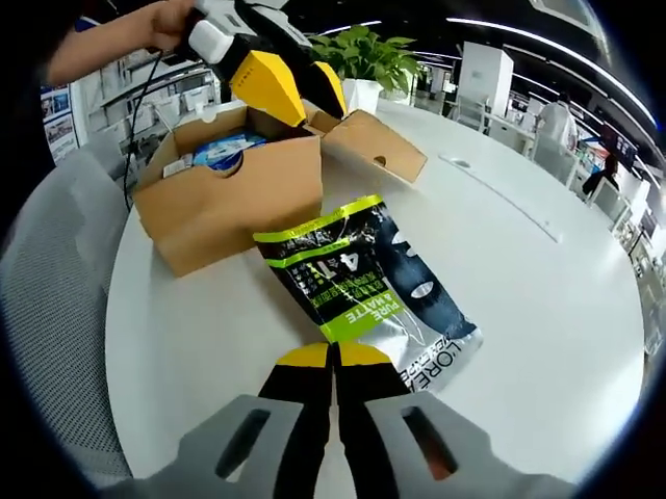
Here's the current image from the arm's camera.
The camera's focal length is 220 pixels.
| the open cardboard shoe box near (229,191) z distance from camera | 0.146 metres. |
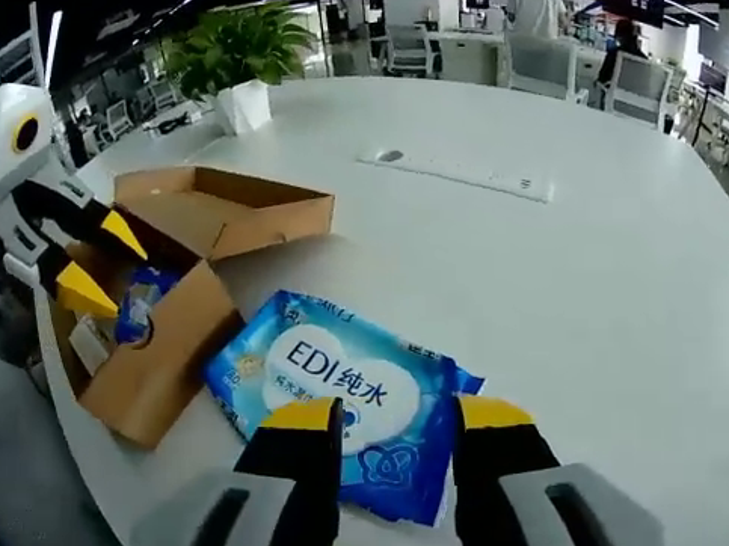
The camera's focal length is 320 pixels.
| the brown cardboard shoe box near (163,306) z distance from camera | 0.195 metres. |
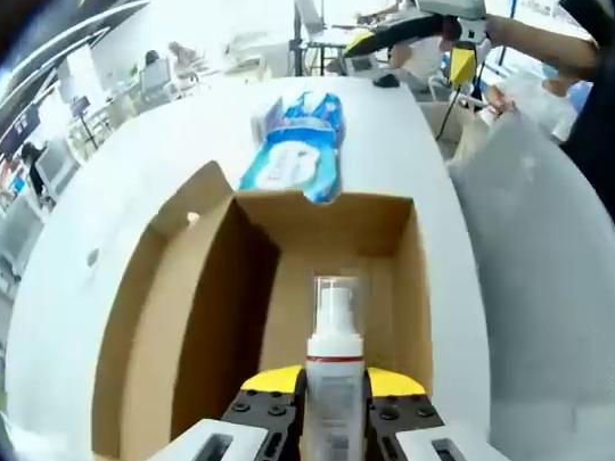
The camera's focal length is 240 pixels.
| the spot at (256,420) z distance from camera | 0.057 metres. |
